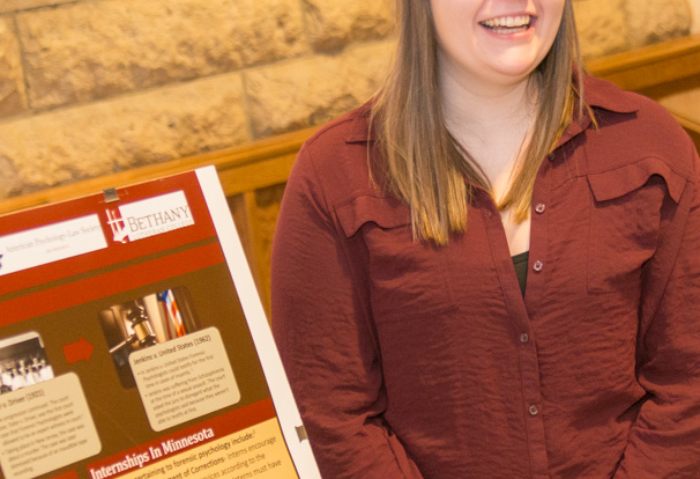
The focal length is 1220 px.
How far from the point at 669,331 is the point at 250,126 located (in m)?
2.32

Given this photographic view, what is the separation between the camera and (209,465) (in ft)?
4.14

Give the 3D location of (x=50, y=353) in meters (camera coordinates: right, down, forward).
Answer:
(-0.30, 0.11, 1.21)

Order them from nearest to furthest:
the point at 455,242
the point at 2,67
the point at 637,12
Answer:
the point at 455,242 → the point at 2,67 → the point at 637,12

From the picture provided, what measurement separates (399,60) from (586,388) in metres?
0.49

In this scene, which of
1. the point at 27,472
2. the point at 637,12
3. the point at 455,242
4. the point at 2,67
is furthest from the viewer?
the point at 637,12

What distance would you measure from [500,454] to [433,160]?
38cm

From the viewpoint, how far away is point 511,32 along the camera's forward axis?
1530 millimetres

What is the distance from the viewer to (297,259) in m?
1.55

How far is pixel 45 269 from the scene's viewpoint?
1.23 metres

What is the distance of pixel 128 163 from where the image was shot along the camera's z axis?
3.47 m

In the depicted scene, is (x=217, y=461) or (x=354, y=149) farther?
(x=354, y=149)

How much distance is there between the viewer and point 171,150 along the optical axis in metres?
3.55

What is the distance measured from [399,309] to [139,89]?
2139 millimetres

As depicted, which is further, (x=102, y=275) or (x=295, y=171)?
(x=295, y=171)

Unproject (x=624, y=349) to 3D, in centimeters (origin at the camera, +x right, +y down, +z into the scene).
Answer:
(35, 14, 154)

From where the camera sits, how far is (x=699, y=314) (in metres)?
1.55

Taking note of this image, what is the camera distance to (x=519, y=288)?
150 cm

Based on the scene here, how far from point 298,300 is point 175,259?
10.8 inches

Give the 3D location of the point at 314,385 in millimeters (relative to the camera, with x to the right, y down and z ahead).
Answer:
(-45, 187, 1557)

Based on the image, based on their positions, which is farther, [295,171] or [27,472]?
[295,171]

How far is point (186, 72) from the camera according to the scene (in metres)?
3.58

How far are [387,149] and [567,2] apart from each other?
312 millimetres
